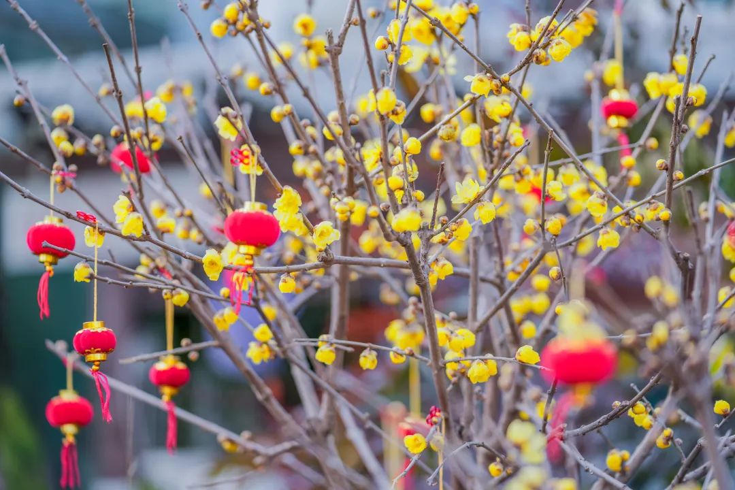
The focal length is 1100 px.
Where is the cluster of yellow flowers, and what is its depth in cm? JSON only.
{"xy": [552, 37], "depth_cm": 84.0}
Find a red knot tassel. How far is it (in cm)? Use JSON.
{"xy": [171, 427], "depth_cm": 99.4}
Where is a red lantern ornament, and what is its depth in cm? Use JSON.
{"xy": [249, 243], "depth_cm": 77.7}
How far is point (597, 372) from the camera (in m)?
0.609
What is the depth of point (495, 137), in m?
0.929
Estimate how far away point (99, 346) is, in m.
0.841
